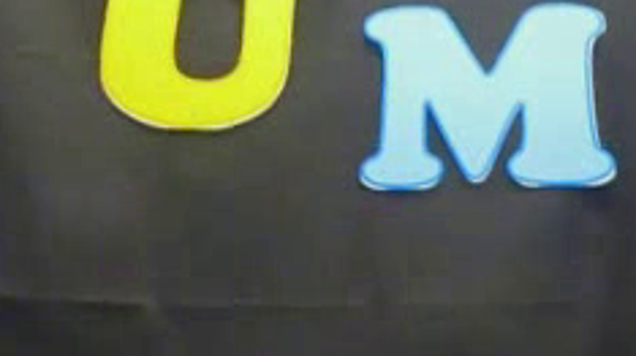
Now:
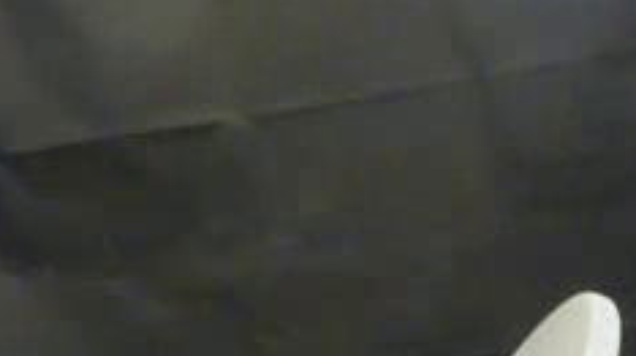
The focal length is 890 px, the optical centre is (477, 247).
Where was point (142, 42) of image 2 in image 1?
[79, 215]
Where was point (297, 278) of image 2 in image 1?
out of view
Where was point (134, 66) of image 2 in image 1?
[68, 236]
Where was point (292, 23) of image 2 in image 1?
[215, 223]
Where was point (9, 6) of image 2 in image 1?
out of view
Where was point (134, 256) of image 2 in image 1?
out of view
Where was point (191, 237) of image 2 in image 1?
out of view
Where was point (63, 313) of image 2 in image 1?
out of view
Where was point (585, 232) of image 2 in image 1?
out of view
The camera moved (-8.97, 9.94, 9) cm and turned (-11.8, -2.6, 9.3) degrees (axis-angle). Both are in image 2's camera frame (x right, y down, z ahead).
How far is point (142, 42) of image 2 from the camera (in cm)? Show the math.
Match in image 1: (79, 215)
Lens distortion: too large to triangulate
Depth: about 105.3 cm
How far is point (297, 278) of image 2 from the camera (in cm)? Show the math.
Match in image 1: out of view, so can't triangulate
Depth: about 109.6 cm
